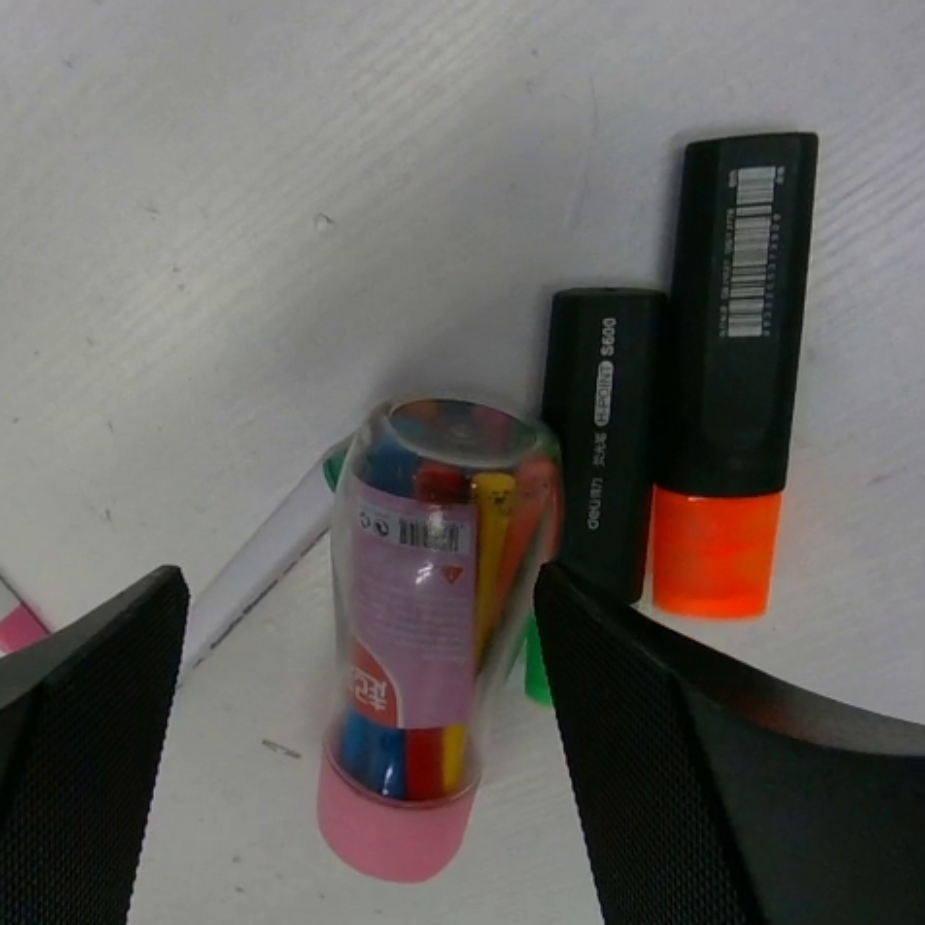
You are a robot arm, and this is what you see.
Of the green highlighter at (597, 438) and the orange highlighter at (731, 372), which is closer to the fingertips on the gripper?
green highlighter
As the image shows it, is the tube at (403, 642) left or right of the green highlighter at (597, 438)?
left
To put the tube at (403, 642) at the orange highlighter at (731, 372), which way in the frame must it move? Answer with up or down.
up
